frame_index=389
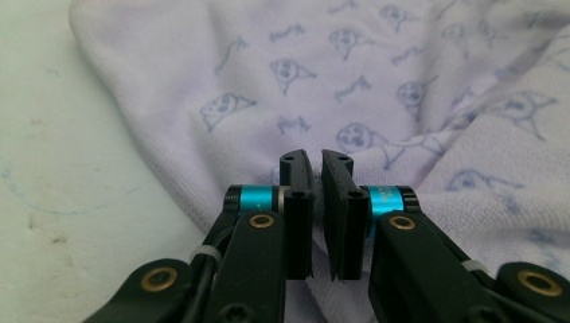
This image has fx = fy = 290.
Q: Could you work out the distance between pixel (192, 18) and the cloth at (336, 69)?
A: approximately 0.102 meters
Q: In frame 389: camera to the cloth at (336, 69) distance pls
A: approximately 0.183 meters
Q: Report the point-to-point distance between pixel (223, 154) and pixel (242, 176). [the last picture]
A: approximately 0.017 meters
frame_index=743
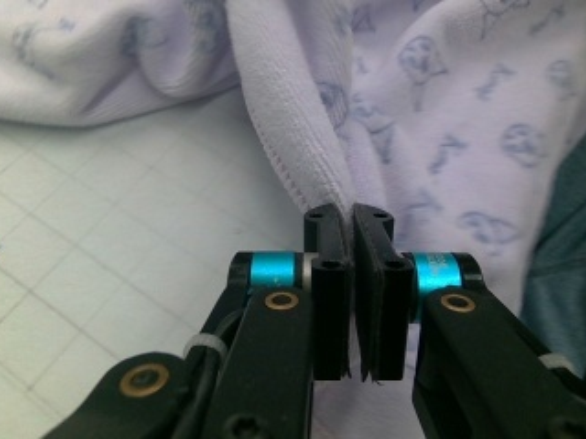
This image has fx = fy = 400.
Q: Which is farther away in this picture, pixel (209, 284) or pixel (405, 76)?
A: pixel (405, 76)
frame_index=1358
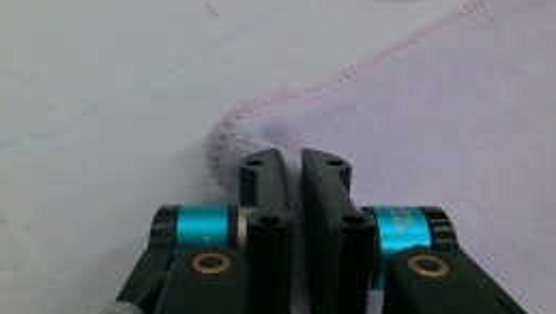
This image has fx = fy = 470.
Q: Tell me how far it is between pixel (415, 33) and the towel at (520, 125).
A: approximately 0.043 meters
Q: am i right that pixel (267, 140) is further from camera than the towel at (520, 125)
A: nope
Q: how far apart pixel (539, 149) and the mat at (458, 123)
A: approximately 0.024 meters
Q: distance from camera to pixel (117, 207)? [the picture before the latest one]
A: approximately 0.149 meters
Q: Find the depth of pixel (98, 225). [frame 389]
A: approximately 0.123 meters
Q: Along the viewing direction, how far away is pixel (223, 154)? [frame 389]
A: approximately 0.131 meters
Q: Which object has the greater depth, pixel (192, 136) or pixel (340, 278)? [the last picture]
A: pixel (192, 136)
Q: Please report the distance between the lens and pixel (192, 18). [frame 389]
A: approximately 0.194 meters
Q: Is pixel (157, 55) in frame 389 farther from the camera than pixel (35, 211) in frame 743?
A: yep
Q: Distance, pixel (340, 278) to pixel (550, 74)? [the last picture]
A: approximately 0.115 meters
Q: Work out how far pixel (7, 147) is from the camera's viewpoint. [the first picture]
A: approximately 0.136 meters
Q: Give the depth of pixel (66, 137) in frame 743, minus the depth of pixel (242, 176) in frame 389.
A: 0.043 meters
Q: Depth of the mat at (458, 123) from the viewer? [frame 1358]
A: approximately 0.138 meters
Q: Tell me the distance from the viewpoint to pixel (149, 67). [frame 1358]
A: approximately 0.134 meters
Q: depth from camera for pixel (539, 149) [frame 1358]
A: approximately 0.137 meters
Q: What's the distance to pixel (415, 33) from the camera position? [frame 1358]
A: approximately 0.154 meters
